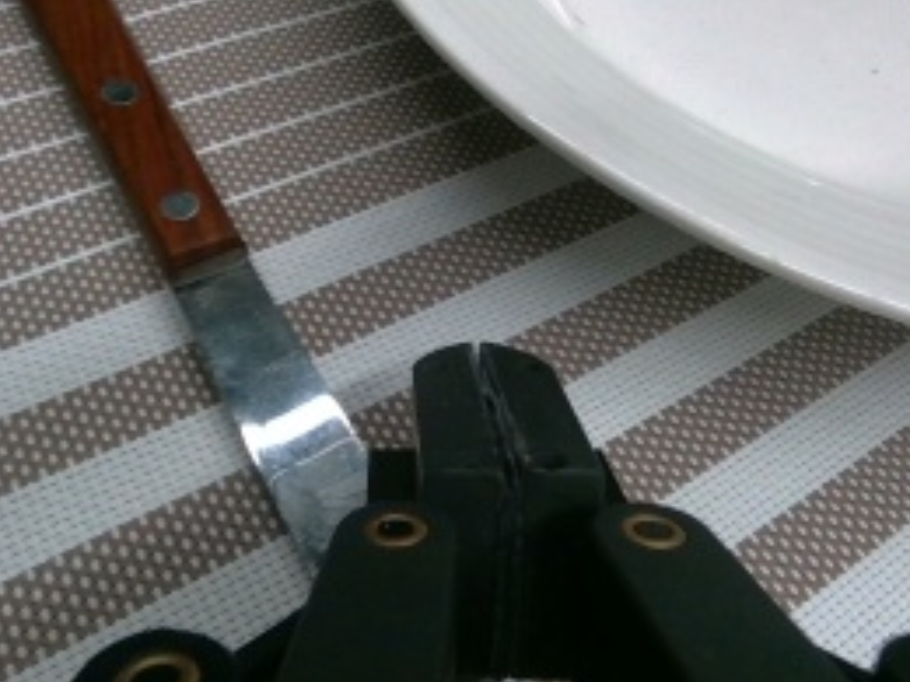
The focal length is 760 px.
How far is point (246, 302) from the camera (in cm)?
11.7
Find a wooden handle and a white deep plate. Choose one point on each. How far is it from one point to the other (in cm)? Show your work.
Wooden handle: pixel (138, 106), depth ≈ 12.8 cm
White deep plate: pixel (866, 103), depth ≈ 15.3 cm
Difference in the image plane ≈ 13.9 cm
Depth difference = 15.3 − 12.8 = 2.5 cm
Distance = √(difference in the image plane² + depth difference²) = √(13.9² + 2.5²) = 14.1 cm
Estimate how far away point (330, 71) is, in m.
0.150
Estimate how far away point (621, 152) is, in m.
0.099
